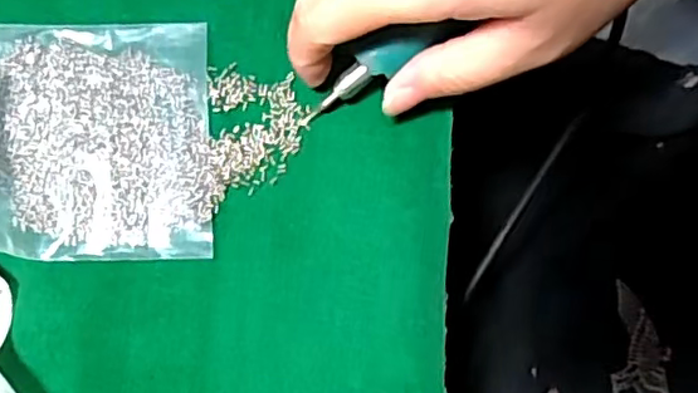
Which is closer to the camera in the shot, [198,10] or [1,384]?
[1,384]

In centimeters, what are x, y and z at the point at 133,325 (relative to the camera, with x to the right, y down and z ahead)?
(-7.8, 4.7, 24.3)

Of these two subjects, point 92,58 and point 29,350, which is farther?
point 92,58

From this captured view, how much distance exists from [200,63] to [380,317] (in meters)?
0.118

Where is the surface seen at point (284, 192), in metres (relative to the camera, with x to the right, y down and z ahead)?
(-0.025, -0.001, 0.266)

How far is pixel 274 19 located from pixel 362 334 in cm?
12.7

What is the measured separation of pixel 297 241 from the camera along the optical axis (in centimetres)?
26.2

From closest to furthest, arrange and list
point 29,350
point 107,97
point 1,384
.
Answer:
point 1,384 → point 29,350 → point 107,97

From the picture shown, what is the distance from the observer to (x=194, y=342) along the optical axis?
0.805 feet

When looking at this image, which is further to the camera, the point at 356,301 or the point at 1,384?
the point at 356,301

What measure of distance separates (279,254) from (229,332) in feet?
0.113

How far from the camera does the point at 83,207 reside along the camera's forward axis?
0.246 m

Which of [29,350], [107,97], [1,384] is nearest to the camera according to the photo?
[1,384]

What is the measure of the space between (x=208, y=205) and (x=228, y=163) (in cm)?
1.8

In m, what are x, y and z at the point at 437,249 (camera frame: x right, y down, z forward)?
(0.031, 0.020, 0.266)

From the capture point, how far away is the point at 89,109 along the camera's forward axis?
0.833 ft

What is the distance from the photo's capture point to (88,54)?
0.859ft

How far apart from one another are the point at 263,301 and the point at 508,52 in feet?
0.383

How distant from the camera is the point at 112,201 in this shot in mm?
248

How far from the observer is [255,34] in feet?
0.914

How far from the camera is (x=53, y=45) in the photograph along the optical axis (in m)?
0.260

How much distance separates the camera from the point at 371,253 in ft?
0.869

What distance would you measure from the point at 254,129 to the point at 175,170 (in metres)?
0.034
